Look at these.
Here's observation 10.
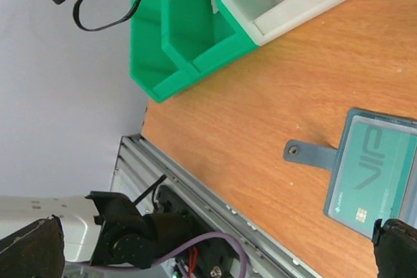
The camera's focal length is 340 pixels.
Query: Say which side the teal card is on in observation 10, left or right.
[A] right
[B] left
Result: A
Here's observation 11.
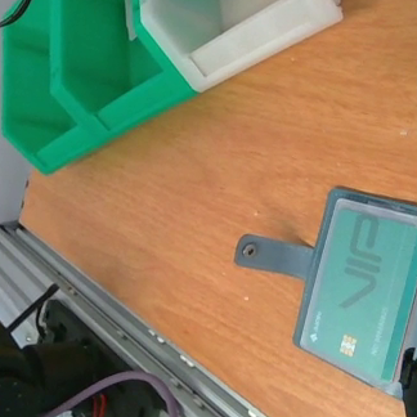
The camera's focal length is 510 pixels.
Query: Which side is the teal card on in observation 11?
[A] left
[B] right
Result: B
